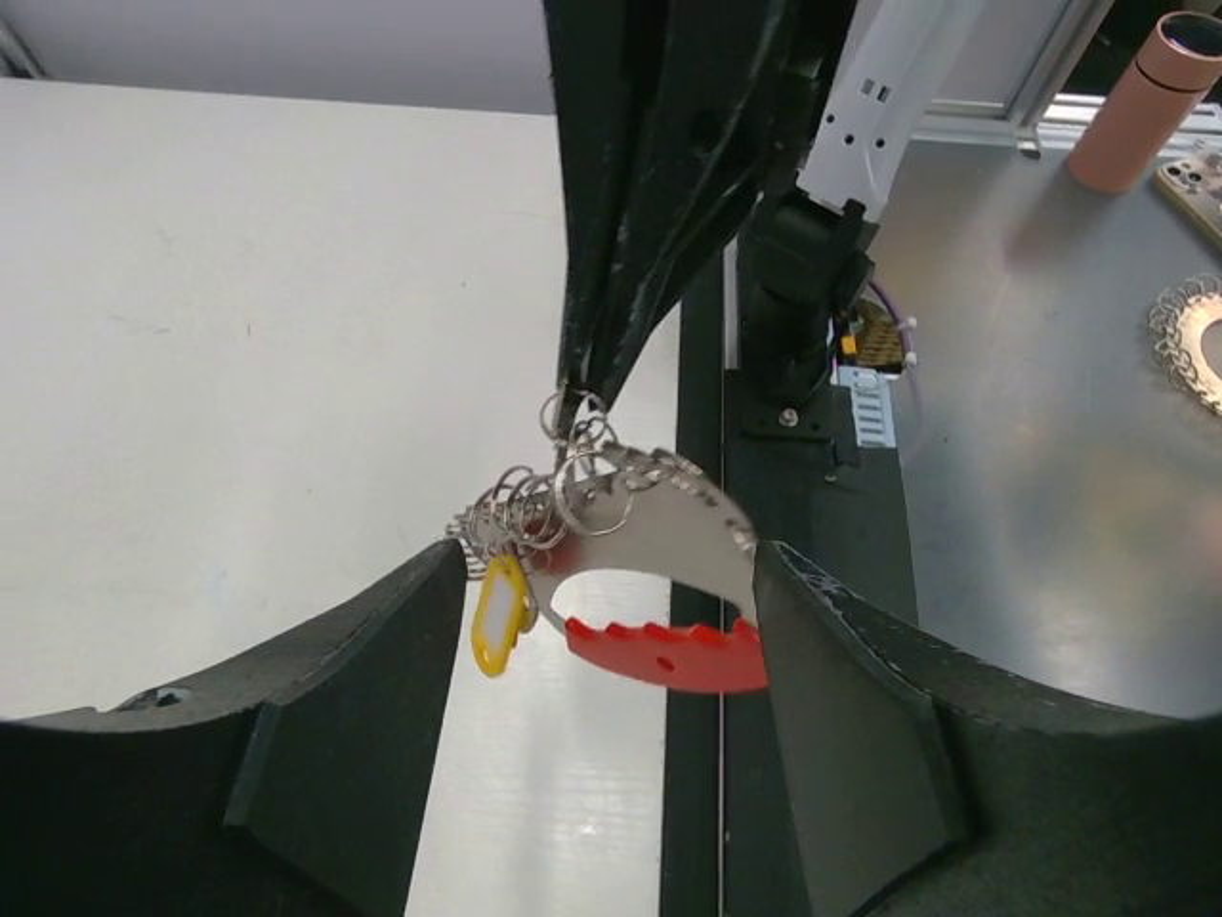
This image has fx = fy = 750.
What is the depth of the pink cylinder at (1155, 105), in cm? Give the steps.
True span ≈ 6.2 cm
Edge pixels: (1119, 81), (1181, 122)
Apparent span = sqrt((1181 - 1119)^2 + (122 - 81)^2) = 74 px
Depth = focal length * true span / apparent span = 750 * 6.2 / 74 = 62.8 cm
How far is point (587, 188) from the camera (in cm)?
17.8
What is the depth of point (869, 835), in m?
0.084
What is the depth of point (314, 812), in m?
0.077
